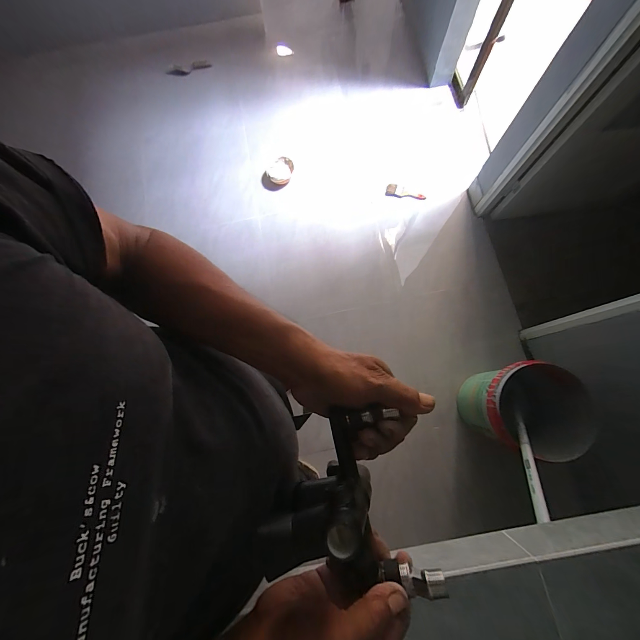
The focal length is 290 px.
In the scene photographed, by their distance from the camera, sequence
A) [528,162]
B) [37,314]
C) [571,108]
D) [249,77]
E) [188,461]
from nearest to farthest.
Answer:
[37,314] → [188,461] → [571,108] → [528,162] → [249,77]

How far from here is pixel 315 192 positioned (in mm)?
1514

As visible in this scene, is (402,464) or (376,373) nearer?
(376,373)

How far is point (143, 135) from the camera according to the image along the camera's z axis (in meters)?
1.54

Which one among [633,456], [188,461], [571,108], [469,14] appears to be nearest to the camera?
[188,461]

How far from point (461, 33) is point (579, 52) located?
980 millimetres

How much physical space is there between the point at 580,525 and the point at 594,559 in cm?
8.4

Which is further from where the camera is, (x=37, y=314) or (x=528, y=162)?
(x=528, y=162)

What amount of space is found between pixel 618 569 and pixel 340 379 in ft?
1.93

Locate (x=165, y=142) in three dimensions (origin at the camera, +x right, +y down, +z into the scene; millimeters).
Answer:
(-830, -954, 1564)

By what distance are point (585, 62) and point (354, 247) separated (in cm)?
94.7

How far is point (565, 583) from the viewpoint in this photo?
446 millimetres

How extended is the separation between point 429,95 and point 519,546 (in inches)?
81.74

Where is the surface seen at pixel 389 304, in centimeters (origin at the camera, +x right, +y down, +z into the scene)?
(34.0, -7.5, 142.7)

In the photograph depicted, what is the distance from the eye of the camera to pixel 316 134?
1655 millimetres

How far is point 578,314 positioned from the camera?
3.387 ft

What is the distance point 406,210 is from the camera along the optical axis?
1.48m

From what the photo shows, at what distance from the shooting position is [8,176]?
7.27 inches

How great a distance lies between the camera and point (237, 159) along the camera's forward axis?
62.45 inches

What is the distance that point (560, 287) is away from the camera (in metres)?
1.43

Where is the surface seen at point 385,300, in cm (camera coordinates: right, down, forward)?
(32.3, -9.6, 143.5)

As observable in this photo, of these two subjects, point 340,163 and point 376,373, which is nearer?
point 376,373

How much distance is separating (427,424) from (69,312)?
4.246 feet
